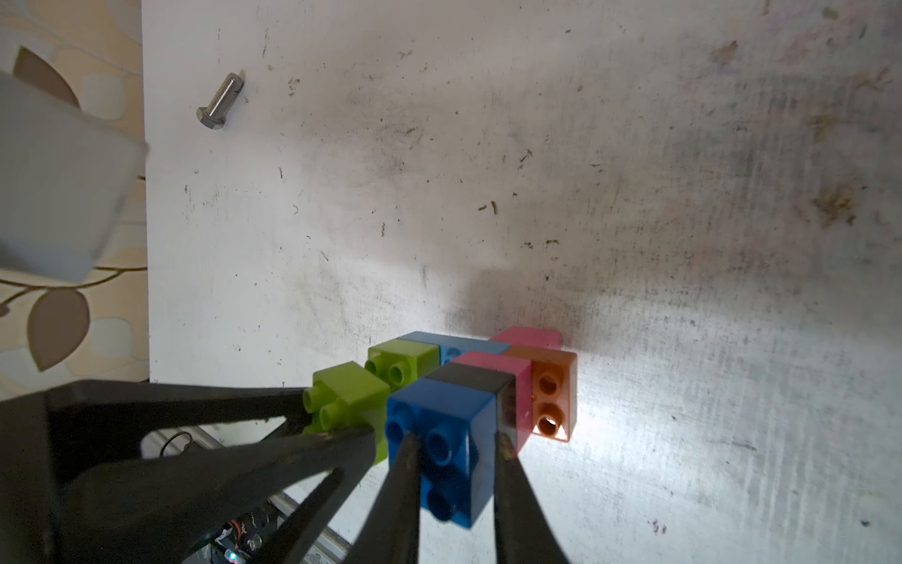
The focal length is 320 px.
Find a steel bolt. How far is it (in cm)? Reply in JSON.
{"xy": [211, 114], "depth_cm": 35.2}
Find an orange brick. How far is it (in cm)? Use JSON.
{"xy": [552, 363], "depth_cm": 13.8}
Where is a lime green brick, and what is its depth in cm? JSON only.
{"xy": [346, 398], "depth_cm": 13.4}
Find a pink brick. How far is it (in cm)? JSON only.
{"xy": [512, 365], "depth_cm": 13.2}
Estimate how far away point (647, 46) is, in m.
0.164
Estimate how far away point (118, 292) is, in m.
0.518
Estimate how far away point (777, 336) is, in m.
0.144
